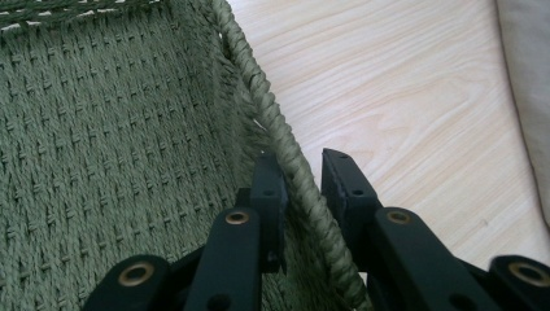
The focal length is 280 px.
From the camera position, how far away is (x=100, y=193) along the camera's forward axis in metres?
0.174

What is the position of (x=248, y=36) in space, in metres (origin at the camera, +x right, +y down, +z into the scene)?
(-0.024, -0.106, 0.250)

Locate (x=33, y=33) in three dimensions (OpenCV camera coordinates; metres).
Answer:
(-0.176, -0.089, 0.204)

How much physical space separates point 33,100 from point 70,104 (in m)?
0.025

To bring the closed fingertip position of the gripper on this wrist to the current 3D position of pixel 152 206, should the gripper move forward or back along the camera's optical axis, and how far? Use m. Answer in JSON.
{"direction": "forward", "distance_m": 0.062}

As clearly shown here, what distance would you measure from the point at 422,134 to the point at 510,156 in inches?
2.99

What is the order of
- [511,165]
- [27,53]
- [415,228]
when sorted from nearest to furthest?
[415,228] < [27,53] < [511,165]

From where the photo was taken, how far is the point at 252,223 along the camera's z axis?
0.069 m

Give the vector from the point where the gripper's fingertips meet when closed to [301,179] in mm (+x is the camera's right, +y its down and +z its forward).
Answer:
(-2, 0, -29)

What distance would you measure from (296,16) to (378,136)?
139 mm

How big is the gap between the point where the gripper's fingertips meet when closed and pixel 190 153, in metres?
0.101

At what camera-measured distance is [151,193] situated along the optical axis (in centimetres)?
17.8

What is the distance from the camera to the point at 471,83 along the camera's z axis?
0.842ft

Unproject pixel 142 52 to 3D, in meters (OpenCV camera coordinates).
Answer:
(-0.099, -0.077, 0.208)

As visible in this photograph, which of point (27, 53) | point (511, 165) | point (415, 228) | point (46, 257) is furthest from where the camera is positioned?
point (511, 165)

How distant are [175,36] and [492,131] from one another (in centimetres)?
27.1

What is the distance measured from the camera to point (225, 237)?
6.4cm

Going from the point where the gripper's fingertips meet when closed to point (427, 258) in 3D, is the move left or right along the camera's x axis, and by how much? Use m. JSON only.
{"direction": "right", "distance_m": 0.021}

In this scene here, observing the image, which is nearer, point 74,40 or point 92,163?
point 92,163

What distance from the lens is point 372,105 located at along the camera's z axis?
236 mm

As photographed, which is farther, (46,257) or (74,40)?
(74,40)

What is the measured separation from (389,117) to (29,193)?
0.849ft

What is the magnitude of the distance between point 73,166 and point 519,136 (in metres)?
0.344

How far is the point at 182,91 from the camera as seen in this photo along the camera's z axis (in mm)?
201

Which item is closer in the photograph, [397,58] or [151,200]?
[151,200]

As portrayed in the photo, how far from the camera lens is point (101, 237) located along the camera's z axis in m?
0.166

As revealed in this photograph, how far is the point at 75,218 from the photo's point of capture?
0.551 feet
